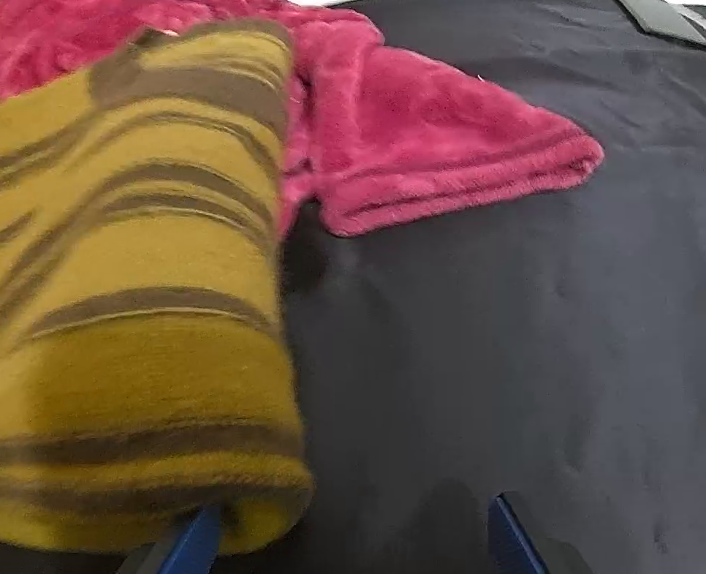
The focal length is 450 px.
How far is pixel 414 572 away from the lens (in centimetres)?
11.7

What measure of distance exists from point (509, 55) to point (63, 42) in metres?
0.358

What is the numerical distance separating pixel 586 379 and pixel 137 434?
14.3 cm

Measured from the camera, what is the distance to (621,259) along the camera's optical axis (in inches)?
6.69

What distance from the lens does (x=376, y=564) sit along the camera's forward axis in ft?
0.397

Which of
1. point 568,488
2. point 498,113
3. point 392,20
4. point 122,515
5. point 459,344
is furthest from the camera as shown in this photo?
point 392,20

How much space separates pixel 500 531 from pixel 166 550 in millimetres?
79

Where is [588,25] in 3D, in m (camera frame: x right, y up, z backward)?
(0.215, 0.260, -0.332)

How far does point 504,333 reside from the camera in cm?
16.3

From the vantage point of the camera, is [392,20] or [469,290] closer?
[469,290]

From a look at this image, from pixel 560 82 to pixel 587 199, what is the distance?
0.427 ft

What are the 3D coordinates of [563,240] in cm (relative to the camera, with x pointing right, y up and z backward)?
(9.1, 2.3, -18.3)

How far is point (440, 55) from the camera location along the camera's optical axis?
0.324 metres

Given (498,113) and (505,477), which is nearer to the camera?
(505,477)

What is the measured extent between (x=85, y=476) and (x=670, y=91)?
1.267ft

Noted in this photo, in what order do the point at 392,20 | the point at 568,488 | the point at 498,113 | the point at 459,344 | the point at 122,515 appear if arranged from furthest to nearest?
the point at 392,20, the point at 498,113, the point at 459,344, the point at 568,488, the point at 122,515

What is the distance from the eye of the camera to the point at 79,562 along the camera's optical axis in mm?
125

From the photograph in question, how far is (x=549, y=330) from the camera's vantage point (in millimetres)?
158

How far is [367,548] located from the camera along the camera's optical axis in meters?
0.125

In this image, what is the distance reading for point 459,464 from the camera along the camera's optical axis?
0.136 m

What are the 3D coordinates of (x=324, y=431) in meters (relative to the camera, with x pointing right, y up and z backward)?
(-0.010, -0.051, -0.155)

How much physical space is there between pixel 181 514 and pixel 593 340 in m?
0.148

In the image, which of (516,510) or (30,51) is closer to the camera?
(516,510)
